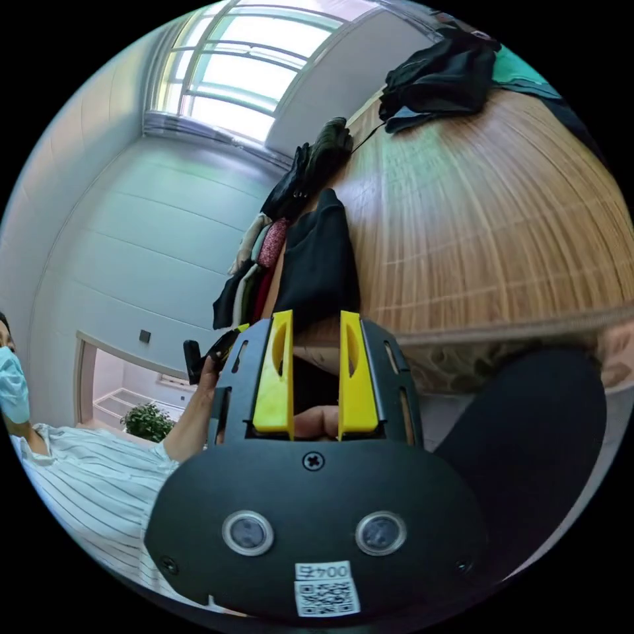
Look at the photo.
From where the picture was taken, the spot at pixel column 228, row 232 is about 193 centimeters away.
From the spot at pixel column 385, row 183 to the spot at pixel column 170, row 329 it is 209 centimeters.
The spot at pixel column 385, row 183 appears at a camera distance of 36 centimeters.
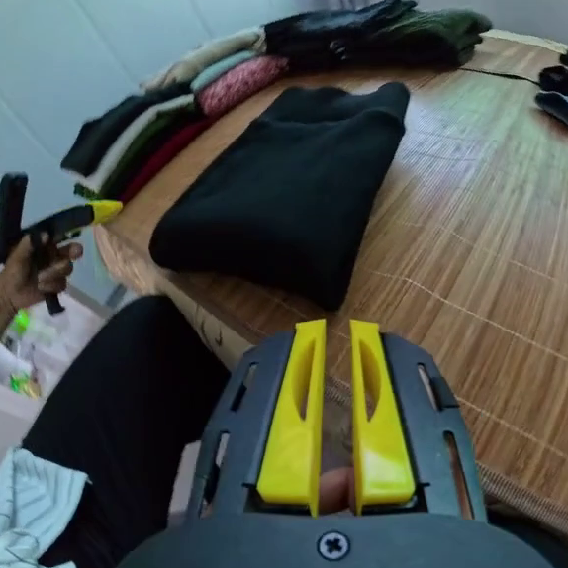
From where the picture was taken, the spot at pixel column 430, row 94 is about 49 centimeters away.
From the spot at pixel column 459, row 277 to the spot at pixel column 430, row 94 it is 51 centimeters.
The spot at pixel column 471, row 101 appears at a camera distance of 42 centimeters.
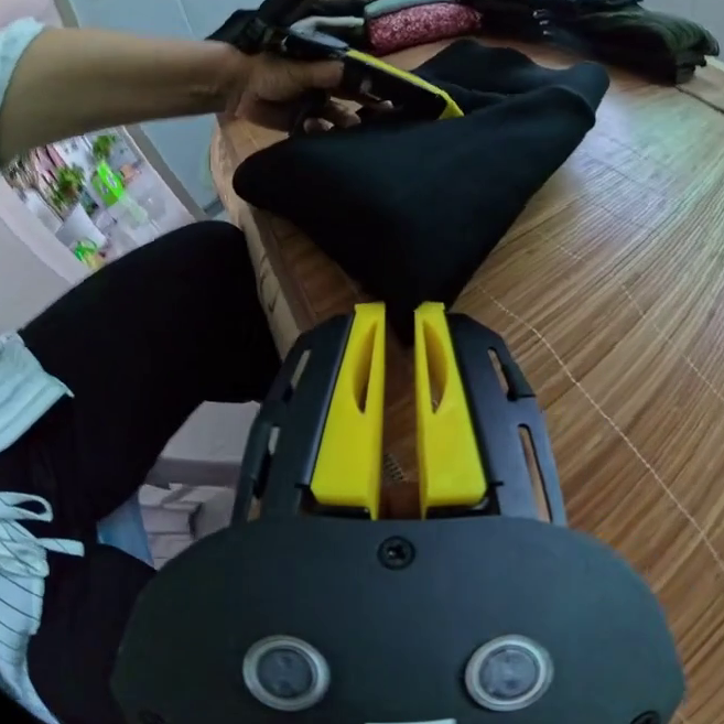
From where the picture was taken, the spot at pixel column 303, row 314 is about 26 centimeters away.
From the spot at pixel column 439, row 45 to the spot at pixel column 615, row 362 it is 97 centimeters.
The spot at pixel column 402, row 230 appears at a camera distance of 18 centimeters.
